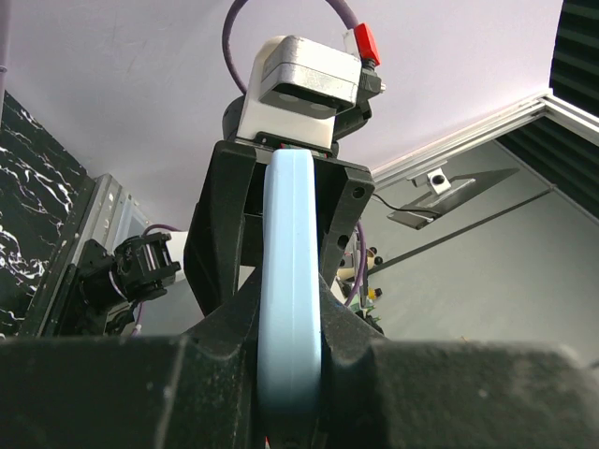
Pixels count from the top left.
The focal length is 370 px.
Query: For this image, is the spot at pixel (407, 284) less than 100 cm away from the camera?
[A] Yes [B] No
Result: B
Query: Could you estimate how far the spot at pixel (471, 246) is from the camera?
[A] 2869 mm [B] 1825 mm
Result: A
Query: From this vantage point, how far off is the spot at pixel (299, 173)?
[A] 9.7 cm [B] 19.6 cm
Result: A
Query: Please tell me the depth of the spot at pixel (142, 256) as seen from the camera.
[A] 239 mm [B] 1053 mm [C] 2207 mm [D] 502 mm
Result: D
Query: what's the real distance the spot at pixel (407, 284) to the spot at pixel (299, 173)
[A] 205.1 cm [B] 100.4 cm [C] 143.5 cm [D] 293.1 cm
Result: D
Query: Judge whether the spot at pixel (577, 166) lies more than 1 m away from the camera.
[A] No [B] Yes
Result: B
